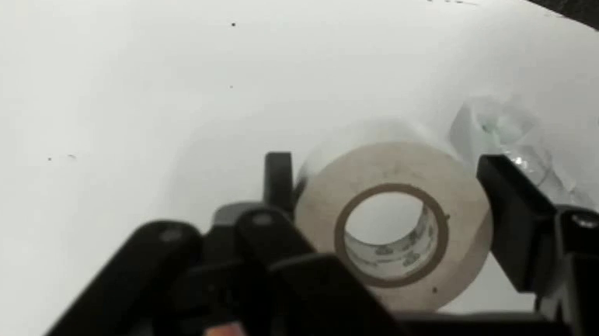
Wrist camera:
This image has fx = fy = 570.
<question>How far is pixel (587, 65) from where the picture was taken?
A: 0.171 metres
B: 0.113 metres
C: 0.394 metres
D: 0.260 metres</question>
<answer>D</answer>
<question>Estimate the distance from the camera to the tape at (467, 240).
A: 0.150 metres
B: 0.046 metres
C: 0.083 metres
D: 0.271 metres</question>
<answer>A</answer>
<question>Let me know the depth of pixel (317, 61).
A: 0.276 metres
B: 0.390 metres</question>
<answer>A</answer>
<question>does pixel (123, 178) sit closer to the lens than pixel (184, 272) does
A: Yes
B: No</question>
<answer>B</answer>
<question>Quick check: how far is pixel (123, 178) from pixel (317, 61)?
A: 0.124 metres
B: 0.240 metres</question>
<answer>A</answer>
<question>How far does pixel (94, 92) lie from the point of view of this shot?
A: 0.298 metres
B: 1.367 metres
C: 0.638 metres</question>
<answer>A</answer>
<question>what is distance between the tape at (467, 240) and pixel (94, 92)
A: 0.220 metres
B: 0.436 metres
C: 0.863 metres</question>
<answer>A</answer>
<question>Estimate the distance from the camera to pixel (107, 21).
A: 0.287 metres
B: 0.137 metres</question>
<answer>A</answer>
